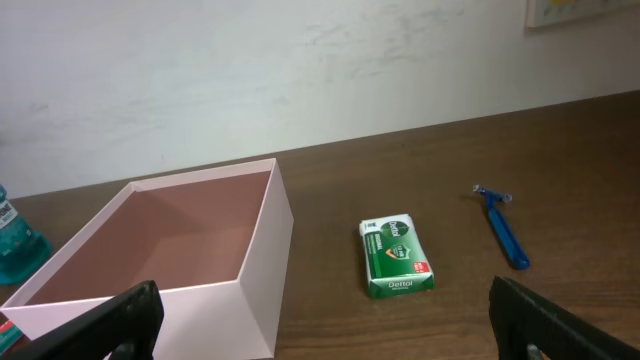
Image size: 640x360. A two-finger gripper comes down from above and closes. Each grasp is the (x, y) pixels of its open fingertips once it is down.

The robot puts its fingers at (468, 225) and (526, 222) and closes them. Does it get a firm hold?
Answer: Yes

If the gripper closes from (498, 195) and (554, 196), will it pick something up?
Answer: No

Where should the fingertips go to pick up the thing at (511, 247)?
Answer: [[481, 226], [514, 224]]

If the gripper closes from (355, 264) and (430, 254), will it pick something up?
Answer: Yes

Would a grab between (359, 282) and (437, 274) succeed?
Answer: Yes

